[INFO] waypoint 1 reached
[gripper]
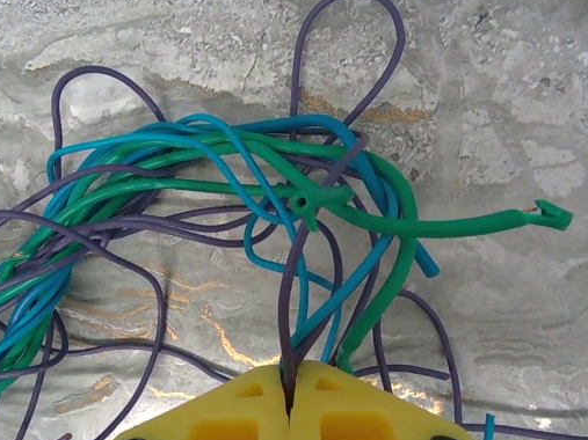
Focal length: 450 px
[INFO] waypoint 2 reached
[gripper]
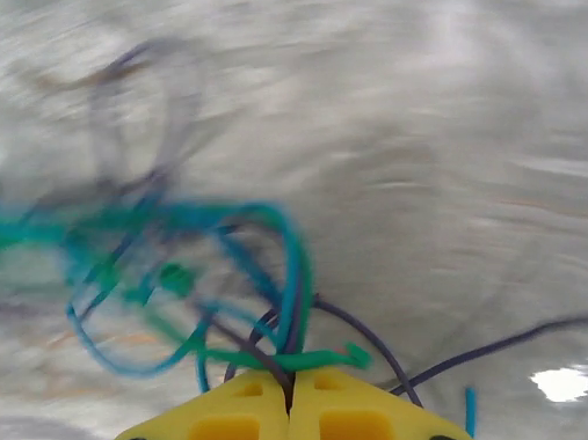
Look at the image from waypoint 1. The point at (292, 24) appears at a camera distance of 0.12 m.
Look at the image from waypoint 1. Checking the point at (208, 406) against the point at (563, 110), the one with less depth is the point at (208, 406).
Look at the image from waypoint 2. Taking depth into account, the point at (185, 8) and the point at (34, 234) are 0.08 m apart.
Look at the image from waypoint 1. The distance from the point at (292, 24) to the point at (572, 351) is 0.11 m.
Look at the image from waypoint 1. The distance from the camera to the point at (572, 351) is 0.12 m.
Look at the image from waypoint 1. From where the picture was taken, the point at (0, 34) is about 0.13 m away.
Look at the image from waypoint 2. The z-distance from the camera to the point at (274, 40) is 0.11 m.
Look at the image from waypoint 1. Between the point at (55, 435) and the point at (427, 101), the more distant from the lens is the point at (55, 435).
